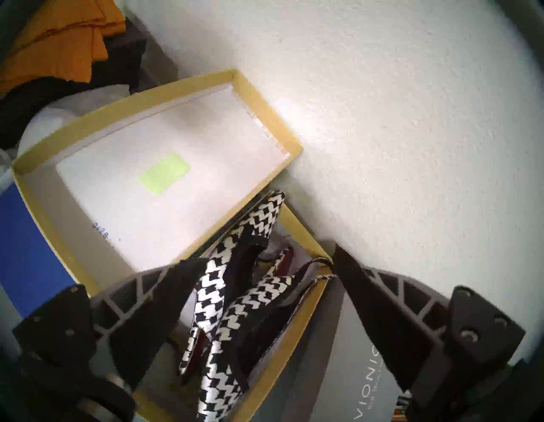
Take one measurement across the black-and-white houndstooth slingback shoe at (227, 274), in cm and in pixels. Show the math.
Actual span ≈ 21.9 cm
Edges: (181, 377), (261, 200)
Span in pixels = √((261 - 181)² + (377 - 200)²) = 194 px
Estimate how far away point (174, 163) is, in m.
0.215
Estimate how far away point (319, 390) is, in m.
0.192
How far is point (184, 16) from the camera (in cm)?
25.1
